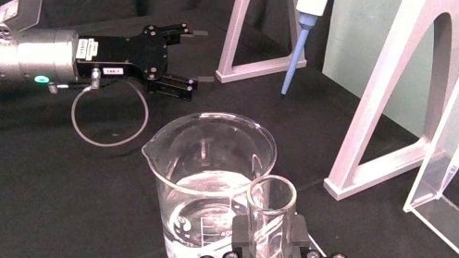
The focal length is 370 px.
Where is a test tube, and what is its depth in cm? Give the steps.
Position in the image: (269, 226)
Edges: (250, 237), (290, 237)
Span in the image = 290 - 250 = 40 px
Real span ≈ 1.5 cm
Depth = focal length · real span / span in the image = 370 · 1.5 / 40 = 13.9 cm
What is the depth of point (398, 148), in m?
0.462
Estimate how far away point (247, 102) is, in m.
0.545
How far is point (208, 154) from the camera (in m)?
0.323
